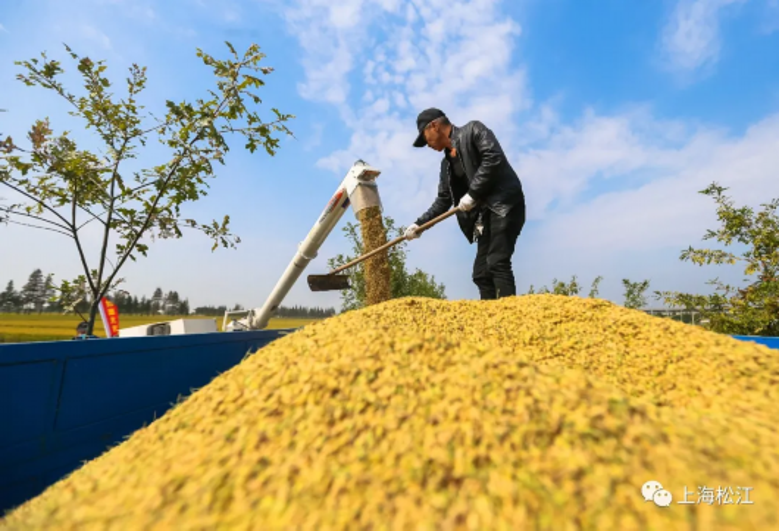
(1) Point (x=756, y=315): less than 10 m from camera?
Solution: Yes
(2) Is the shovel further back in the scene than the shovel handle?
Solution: Yes
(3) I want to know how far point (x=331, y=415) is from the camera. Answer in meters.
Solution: Approx. 1.7 m
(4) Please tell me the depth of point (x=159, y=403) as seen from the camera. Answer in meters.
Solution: Approx. 2.3 m
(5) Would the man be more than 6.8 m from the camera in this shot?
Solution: No
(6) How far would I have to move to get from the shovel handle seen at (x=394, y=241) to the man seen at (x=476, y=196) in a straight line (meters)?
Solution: Approx. 0.7 m
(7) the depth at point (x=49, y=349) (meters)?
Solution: Approx. 2.0 m
